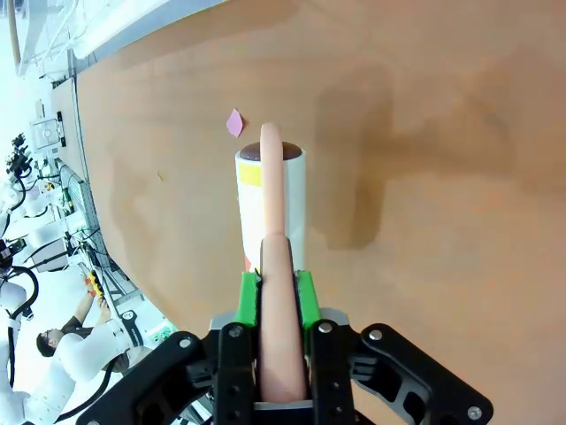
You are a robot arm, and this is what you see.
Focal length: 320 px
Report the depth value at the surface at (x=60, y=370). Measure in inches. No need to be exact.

29 in

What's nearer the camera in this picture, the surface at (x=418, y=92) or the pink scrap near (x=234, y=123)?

the surface at (x=418, y=92)

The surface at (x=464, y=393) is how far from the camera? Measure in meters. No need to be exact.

0.08 m

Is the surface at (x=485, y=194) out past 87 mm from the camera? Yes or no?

yes

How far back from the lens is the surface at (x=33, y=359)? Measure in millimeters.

2454 mm

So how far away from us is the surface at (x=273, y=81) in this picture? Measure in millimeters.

262 mm

